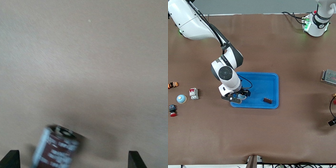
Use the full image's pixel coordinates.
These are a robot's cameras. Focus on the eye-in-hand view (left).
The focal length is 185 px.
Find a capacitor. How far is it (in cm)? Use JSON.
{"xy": [52, 159], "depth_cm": 13.6}
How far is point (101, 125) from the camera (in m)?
0.16
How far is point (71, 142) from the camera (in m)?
0.14
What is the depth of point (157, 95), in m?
0.16
